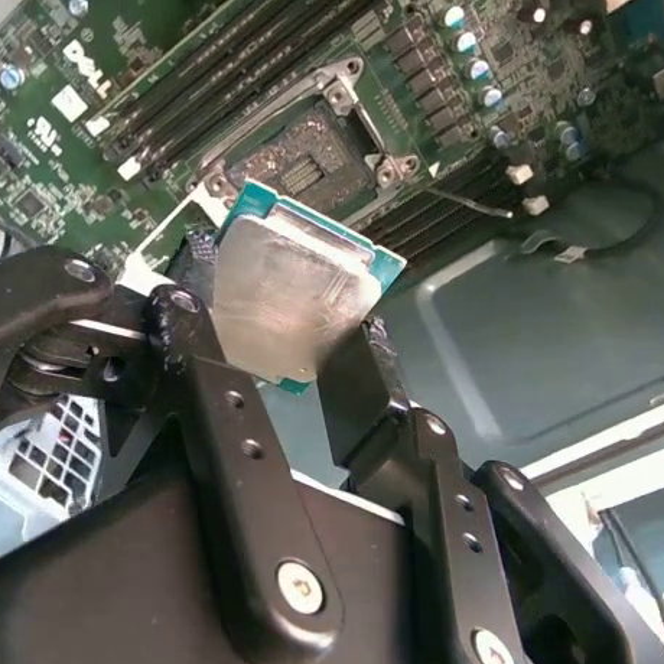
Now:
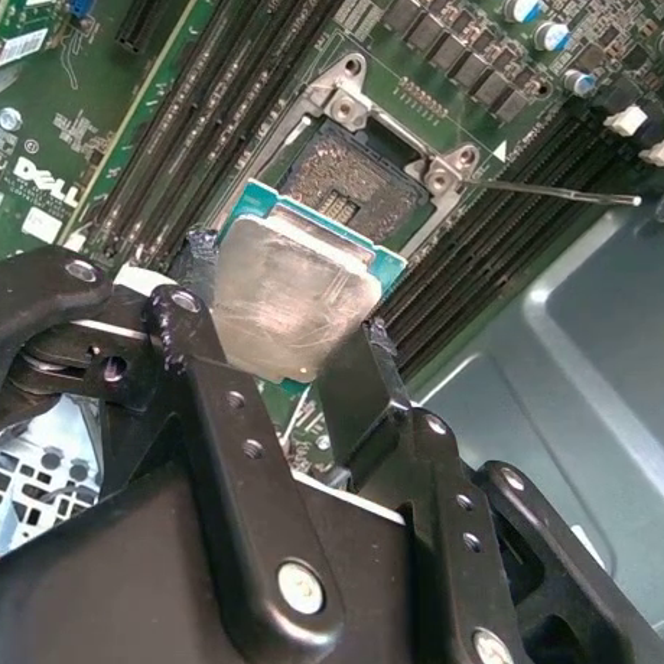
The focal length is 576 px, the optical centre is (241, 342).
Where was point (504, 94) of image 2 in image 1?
[448, 127]
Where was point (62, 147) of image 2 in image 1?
[112, 46]
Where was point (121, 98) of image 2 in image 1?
[174, 25]
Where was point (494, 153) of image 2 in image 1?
[429, 168]
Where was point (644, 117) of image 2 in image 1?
[531, 174]
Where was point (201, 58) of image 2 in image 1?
[246, 18]
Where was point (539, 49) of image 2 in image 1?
[479, 103]
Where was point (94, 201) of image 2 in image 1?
[130, 95]
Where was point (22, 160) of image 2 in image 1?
[74, 43]
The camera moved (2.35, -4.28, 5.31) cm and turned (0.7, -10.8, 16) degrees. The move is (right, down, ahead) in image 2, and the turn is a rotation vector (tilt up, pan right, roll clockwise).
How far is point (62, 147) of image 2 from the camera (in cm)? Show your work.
Match in image 1: (112, 46)
Lens distortion: small
With the camera's turn undone = (112, 46) rotated by (-0.7, 10.8, -16) degrees = (150, 95)
Shift in x = 150 - 62 = 88 px
Pixels from centre = 150 - 241 = -91 px
Depth = (focal length · move right - pixels from centre · move ahead) / shift = (576 · 2.35 - (-91) · 5.31) / 88 = (1353.6 - (-483.21)) / 88 = 1836.81 / 88 = 20.9 cm
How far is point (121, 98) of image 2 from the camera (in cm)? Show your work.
Match in image 1: (174, 25)
Lens distortion: small
With the camera's turn undone = (174, 25) rotated by (-0.7, 10.8, -16) degrees = (200, 55)
Shift in x = 200 - 121 = 79 px
Pixels from centre = 200 - 241 = -41 px
Depth = (focal length · move right - pixels from centre · move ahead) / shift = (576 · 2.35 - (-41) · 5.31) / 79 = (1353.6 - (-217.71)) / 79 = 1571.31 / 79 = 19.9 cm
